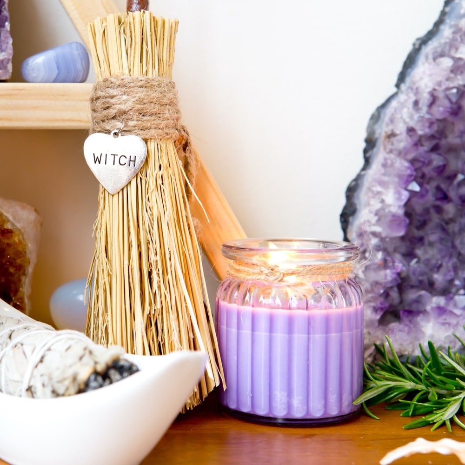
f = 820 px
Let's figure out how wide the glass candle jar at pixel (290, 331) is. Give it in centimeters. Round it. 7 centimeters.
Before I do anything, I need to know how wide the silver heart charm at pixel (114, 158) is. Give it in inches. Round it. 1 inch.
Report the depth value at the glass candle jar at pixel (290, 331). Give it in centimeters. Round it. 36 centimeters.
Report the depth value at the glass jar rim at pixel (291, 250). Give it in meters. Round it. 0.37 meters.
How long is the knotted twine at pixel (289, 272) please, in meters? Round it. 0.06 meters.
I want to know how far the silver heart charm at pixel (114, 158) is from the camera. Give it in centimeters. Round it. 37 centimeters.
